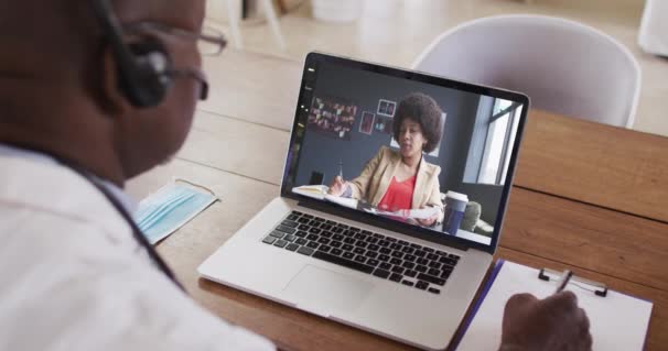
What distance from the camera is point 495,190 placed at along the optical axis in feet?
3.60

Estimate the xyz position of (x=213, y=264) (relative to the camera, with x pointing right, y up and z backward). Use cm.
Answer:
(-16, -12, -103)

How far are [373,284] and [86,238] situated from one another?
1.70 feet

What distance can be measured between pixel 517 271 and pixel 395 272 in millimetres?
177

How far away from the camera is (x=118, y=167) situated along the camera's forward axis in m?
0.68

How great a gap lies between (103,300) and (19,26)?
0.22 m

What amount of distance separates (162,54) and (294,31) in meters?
3.51

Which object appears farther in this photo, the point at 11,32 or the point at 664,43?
the point at 664,43

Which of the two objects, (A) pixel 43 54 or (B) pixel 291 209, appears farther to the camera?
(B) pixel 291 209

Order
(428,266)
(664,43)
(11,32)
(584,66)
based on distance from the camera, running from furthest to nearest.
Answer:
1. (664,43)
2. (584,66)
3. (428,266)
4. (11,32)

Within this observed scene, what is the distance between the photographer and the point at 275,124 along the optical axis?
1.46 metres

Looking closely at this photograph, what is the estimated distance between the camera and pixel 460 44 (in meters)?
1.86

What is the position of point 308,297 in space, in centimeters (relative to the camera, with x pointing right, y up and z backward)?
(-3, -16, -98)

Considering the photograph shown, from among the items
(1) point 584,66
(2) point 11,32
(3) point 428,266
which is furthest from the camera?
(1) point 584,66

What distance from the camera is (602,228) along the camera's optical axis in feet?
3.87

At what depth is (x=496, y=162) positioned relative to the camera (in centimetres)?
110

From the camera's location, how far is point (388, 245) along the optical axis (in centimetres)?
110

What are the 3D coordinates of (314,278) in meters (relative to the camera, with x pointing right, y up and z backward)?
(-0.03, -0.14, -1.02)

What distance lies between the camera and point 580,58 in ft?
5.85

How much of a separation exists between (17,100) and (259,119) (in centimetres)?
89

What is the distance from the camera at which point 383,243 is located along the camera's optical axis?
1.10m

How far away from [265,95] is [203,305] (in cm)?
68

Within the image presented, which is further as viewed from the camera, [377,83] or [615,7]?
[615,7]
